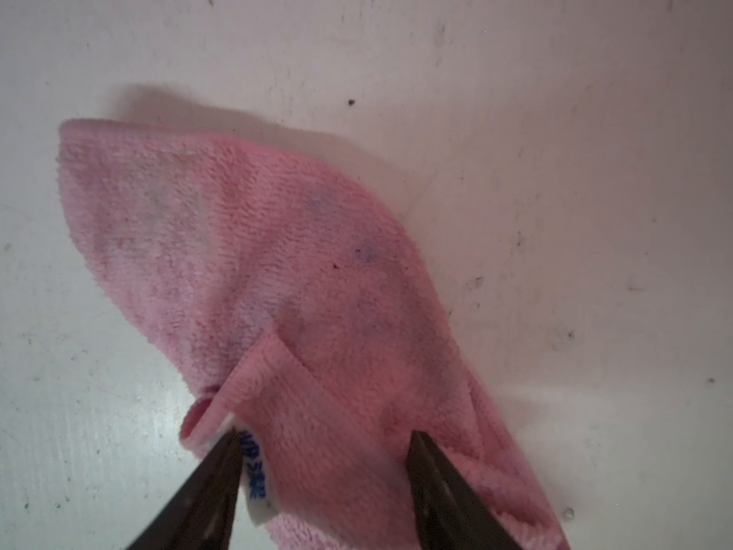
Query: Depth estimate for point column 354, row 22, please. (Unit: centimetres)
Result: 10.7
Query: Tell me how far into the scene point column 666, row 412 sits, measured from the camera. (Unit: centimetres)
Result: 13.5
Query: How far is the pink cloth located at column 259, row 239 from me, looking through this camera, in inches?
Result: 3.8
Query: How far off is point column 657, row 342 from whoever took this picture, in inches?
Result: 5.2
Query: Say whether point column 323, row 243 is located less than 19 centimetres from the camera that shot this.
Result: yes
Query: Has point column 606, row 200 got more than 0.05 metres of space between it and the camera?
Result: yes
